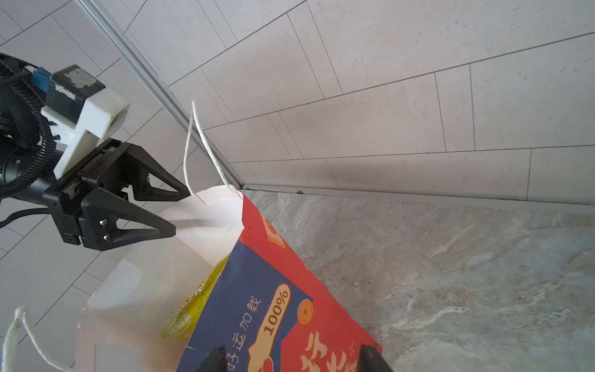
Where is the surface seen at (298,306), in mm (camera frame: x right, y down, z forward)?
(1, 98, 212)

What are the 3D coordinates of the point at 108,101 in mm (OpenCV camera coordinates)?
(-158, -65, 217)

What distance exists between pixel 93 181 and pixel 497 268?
475 mm

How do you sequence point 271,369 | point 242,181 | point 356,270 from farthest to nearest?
1. point 242,181
2. point 356,270
3. point 271,369

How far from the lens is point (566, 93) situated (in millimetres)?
297

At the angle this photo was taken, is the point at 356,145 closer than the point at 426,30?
No

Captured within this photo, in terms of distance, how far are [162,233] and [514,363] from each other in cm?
39.8

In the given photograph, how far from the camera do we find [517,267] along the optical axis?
1.037 feet

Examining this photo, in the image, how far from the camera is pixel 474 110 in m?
0.352

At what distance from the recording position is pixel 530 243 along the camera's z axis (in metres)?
0.329

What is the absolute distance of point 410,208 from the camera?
459 millimetres

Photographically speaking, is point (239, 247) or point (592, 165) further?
point (592, 165)

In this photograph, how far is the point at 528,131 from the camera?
33.7 centimetres

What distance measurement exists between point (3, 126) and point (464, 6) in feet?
1.492

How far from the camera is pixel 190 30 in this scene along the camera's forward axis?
0.528 m

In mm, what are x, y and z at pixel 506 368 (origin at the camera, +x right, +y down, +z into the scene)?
(222, 180, 257)

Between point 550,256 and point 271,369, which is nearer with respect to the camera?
point 271,369

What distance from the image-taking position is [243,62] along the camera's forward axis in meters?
0.510

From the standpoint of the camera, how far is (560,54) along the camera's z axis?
280 mm

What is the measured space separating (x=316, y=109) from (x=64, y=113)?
1.190 ft

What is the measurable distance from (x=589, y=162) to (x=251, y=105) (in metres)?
0.550

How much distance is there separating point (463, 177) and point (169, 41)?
2.098 ft

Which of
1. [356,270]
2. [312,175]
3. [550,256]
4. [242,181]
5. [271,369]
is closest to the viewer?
[271,369]
